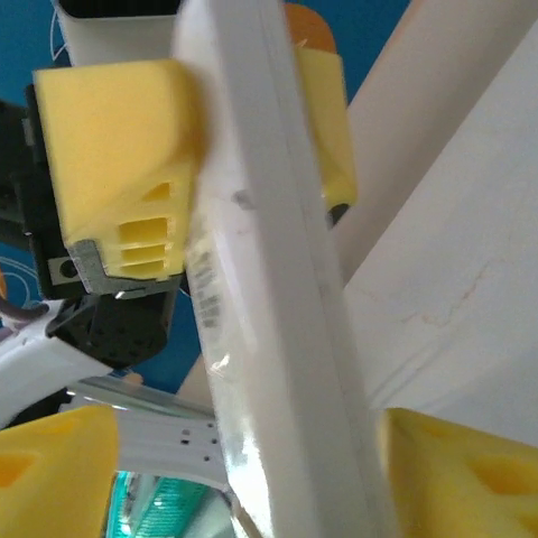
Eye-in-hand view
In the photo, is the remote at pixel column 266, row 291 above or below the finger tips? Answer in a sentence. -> In the photo, the remote at pixel column 266, row 291 is above the finger tips.
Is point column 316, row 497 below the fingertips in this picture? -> Yes.
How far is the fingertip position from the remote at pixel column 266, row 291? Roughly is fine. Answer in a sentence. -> Distance is 43 millimeters.
